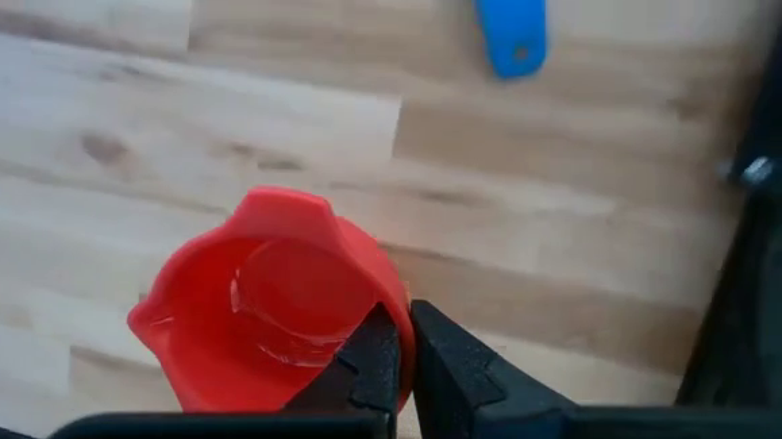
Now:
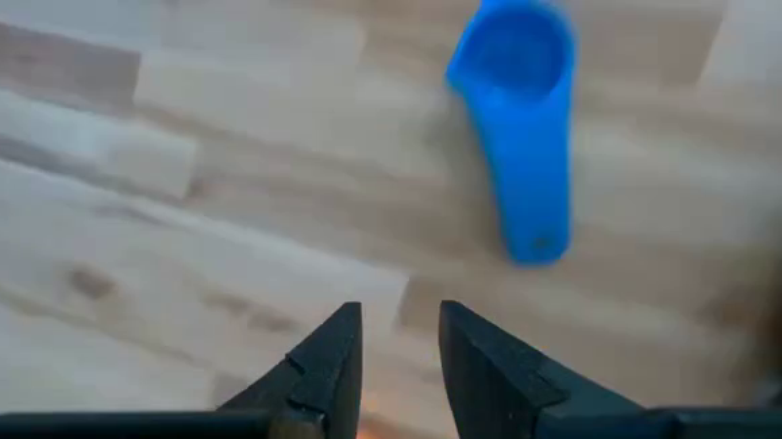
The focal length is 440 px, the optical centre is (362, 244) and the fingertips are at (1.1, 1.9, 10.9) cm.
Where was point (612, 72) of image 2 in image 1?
out of view
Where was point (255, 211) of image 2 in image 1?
[255, 57]
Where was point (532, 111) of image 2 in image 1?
out of view
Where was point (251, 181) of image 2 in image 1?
[248, 28]
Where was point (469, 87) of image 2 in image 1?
out of view
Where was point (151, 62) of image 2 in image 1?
out of view
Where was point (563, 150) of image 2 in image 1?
out of view
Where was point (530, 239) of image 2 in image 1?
[511, 50]
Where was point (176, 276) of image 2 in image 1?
[183, 131]
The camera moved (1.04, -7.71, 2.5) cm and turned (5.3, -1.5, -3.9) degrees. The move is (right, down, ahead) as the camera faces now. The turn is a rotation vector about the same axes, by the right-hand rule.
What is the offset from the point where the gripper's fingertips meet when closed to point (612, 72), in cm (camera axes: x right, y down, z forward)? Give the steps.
Same point in image 1: out of view, so can't triangulate
Depth by eye ≈ 22.2 cm
Right of the camera ≈ 12.8 cm
Down from the camera ≈ -8.8 cm
Offset = (right, down, depth) - fingertips = (12.8, -8.8, 22.2) - (1.1, 1.9, 10.9) = (11.7, -10.7, 11.3) cm
Is that point where the fingertips would close? no
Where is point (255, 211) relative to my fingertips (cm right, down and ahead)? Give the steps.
Same point in image 1: (255, 57)
Lens distortion: small
With the camera's turn undone = (255, 57) rotated by (-5.3, 1.5, 3.9) degrees = (282, 98)
Parallax in y = 98 - 211 = -113 px
Pixels from centre = 98 - 244 = -146 px
Depth = (focal length * move down - pixels from centre * move ahead) / parallax = (440 * (-7.71) - (-146) * 2.5) / (-113) = (-3392.4 - (-365)) / (-113) = -3027.4 / (-113) = 26.8 cm
Right of the camera = (x - centre x) * depth / focal length = (255 - 362) * 26.8 / 440 = -6.5 cm
Down from the camera = (y - centre y) * depth / focal length = (211 - 244) * 26.8 / 440 = -2.0 cm
Offset = (right, down, depth) - fingertips = (-6.5, -2.0, 26.8) - (1.1, 1.9, 10.9) = (-7.6, -3.9, 15.9) cm
Is that point where the fingertips would close? no
